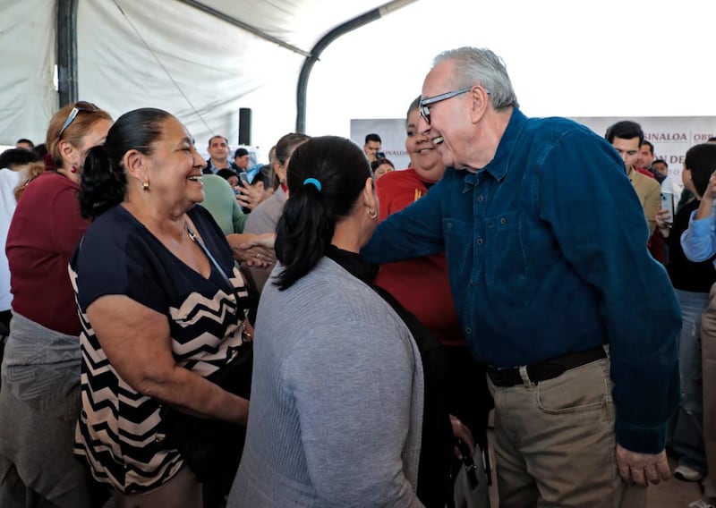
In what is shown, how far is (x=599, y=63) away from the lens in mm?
11031

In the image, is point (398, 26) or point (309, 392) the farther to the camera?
point (398, 26)

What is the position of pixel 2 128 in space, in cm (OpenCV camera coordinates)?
(-330, -117, 545)

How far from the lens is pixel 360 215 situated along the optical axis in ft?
4.52

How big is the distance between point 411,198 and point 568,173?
1.01 m

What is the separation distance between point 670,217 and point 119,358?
335 centimetres

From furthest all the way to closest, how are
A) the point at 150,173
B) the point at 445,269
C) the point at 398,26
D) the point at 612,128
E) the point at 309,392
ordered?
the point at 398,26 → the point at 612,128 → the point at 445,269 → the point at 150,173 → the point at 309,392

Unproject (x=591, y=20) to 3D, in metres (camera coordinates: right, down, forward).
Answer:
(4.31, -4.33, 10.86)

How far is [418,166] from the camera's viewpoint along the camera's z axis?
234cm

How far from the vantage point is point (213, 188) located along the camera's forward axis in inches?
149

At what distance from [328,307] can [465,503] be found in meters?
0.82

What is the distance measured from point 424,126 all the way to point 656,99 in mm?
10866

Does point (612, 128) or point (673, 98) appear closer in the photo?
point (612, 128)

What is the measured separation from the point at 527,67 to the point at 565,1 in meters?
1.32

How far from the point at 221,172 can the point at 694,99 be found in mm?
8945

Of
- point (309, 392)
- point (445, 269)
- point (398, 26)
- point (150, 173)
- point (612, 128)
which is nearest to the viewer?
point (309, 392)

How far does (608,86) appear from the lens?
11062 mm

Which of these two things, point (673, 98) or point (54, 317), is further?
point (673, 98)

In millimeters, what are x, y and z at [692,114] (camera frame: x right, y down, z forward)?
(6072, -2528, 10672)

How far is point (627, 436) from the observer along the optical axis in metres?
1.43

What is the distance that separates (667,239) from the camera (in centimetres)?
361

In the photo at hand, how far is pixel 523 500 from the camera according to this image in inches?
69.7

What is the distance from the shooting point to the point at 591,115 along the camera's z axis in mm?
11141
